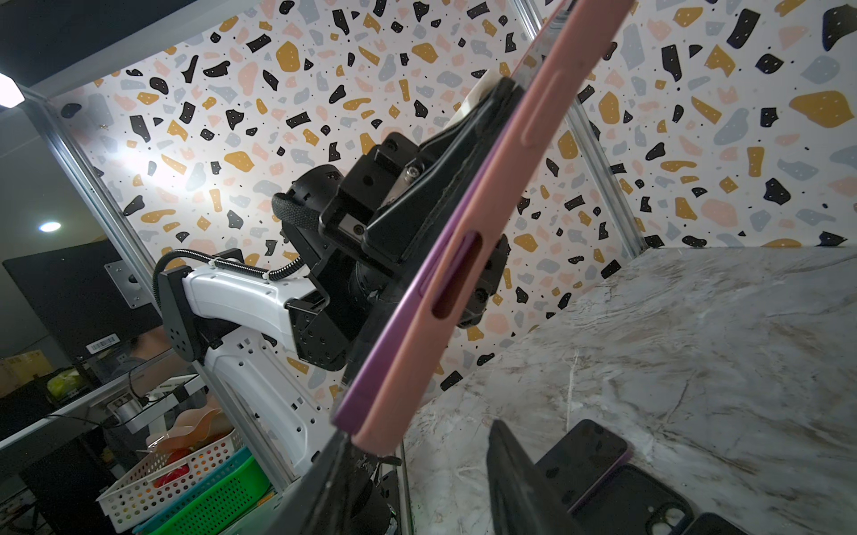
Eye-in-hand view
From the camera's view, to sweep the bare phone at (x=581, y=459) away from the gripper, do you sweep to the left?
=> no
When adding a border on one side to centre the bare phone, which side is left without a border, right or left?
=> left
